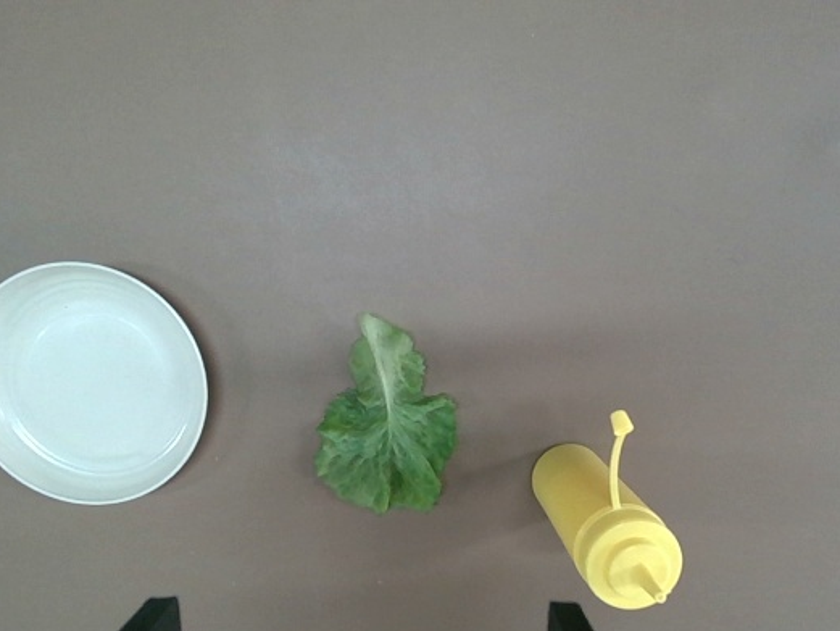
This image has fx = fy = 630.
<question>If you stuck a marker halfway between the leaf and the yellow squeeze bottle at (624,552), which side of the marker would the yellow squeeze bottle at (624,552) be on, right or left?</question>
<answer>right</answer>
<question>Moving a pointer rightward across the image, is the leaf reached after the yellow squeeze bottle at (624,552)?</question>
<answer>no</answer>
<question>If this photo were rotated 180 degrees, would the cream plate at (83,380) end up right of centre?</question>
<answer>yes</answer>
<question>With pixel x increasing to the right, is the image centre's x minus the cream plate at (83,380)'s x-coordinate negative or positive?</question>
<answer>positive</answer>
